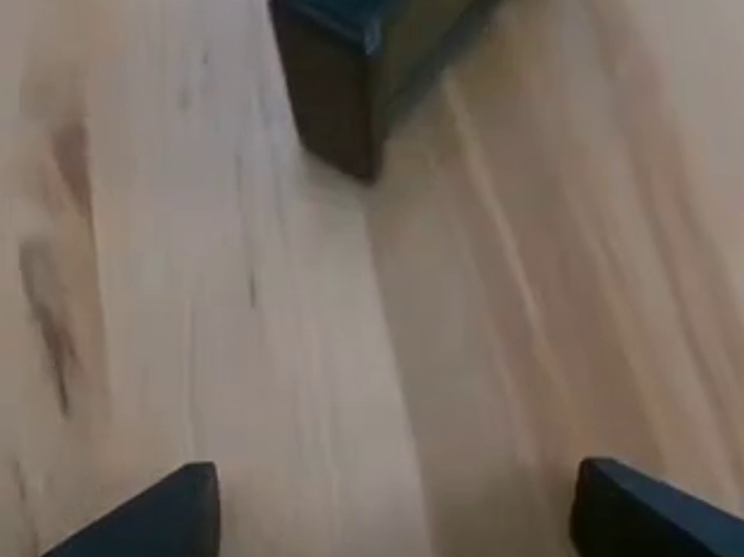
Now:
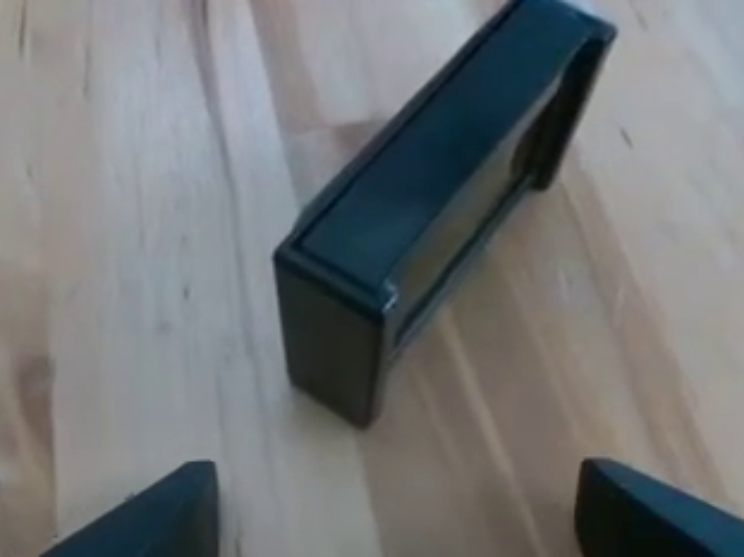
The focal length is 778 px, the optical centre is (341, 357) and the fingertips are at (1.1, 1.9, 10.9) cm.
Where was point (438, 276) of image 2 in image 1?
[441, 36]
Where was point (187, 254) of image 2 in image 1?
[206, 23]
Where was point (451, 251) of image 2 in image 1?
[455, 11]
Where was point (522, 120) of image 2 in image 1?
out of view
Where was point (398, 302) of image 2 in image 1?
[386, 44]
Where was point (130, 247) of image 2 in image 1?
[153, 19]
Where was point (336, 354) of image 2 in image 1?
[334, 107]
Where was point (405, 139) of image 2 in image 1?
out of view
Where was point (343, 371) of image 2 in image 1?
[342, 125]
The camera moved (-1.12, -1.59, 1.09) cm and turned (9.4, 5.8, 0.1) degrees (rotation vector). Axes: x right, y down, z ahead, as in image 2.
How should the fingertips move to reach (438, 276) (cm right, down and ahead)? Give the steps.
In image 1: (441, 36)
Lens distortion: small
Corrected for the turn = (441, 36) rotated by (-9.4, -5.8, -0.1) degrees = (358, 179)
Shift in y = 179 − 276 = -97 px
Pixels from centre = 179 − 357 = -178 px
Depth = (focal length × move down − pixels from centre × move ahead) ÷ shift = (778 × (-1.59) − (-178) × 1.09) ÷ (-97) = (-1237.02 − (-194.02)) ÷ (-97) = -1043 ÷ (-97) = 10.8 cm
Right of the camera = (x − centre x) × depth ÷ focal length = (438 − 341) × 10.8 ÷ 778 = 1.3 cm
Down from the camera = (y − centre y) × depth ÷ focal length = (276 − 357) × 10.8 ÷ 778 = -1.1 cm
From the fingertips = (right, down, depth) − fingertips = (1.3, -1.1, 10.8) − (1.1, 1.9, 10.9) = (0.2, -3.0, -0.1) cm
Between the fingers? no
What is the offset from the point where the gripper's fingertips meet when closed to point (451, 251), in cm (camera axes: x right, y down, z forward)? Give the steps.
In image 1: (455, 11)
Lens distortion: small
Corrected for the turn = (455, 11) rotated by (-9.4, -5.8, -0.1) degrees = (371, 157)
Shift in y = 157 − 251 = -94 px
Pixels from centre = 157 − 357 = -200 px
Depth = (focal length × move down − pixels from centre × move ahead) ÷ shift = (778 × (-1.59) − (-200) × 1.09) ÷ (-94) = (-1237.02 − (-218)) ÷ (-94) = -1019.02 ÷ (-94) = 10.8 cm
Right of the camera = (x − centre x) × depth ÷ focal length = (451 − 341) × 10.8 ÷ 778 = 1.5 cm
Down from the camera = (y − centre y) × depth ÷ focal length = (251 − 357) × 10.8 ÷ 778 = -1.5 cm
From the fingertips = (right, down, depth) − fingertips = (1.5, -1.5, 10.8) − (1.1, 1.9, 10.9) = (0.4, -3.4, -0.1) cm
Between the fingers? no
